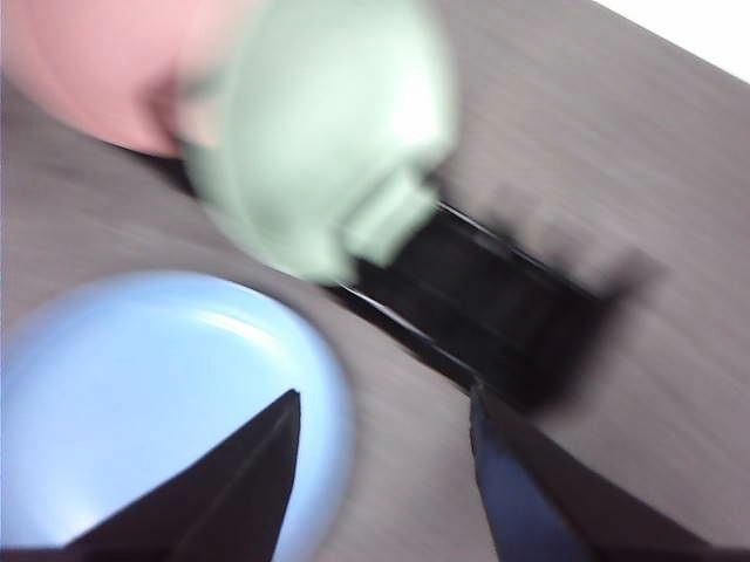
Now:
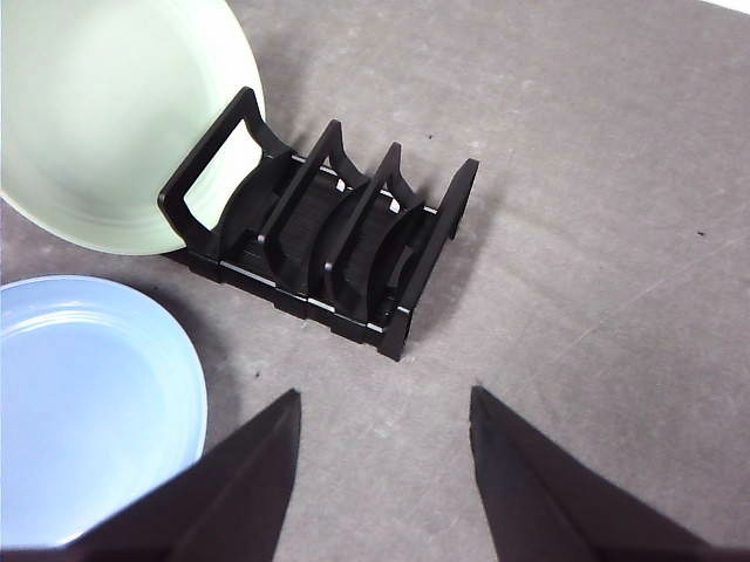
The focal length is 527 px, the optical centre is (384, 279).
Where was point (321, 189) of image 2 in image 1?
[479, 249]
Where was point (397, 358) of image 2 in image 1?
hidden
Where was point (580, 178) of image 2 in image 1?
[728, 296]
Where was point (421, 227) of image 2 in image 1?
[578, 314]
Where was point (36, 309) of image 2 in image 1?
[190, 308]
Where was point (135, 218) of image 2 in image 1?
[311, 243]
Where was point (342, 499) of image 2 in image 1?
out of view
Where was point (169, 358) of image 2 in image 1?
[315, 391]
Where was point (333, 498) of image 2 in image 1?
out of view
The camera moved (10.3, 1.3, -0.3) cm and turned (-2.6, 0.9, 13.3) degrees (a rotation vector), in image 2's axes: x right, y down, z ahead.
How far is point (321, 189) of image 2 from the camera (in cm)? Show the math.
Same point in image 1: (479, 249)
Lens distortion: small
With the camera's turn undone = (479, 249) rotated by (2.6, -0.9, -13.3) degrees = (459, 205)
Parallax in x = 459 − 321 = 138 px
Pixels from centre = 459 − 384 = 75 px
Depth = (focal length × move right − pixels from centre × move ahead) / parallax = (527 × 10.3 − 75 × (-0.3)) / 138 = (5428.1 − (-22.5)) / 138 = 5450.6 / 138 = 39.5 cm
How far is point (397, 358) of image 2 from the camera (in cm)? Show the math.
Same point in image 1: hidden, so can't triangulate
Depth by eye ≈ 34.8 cm
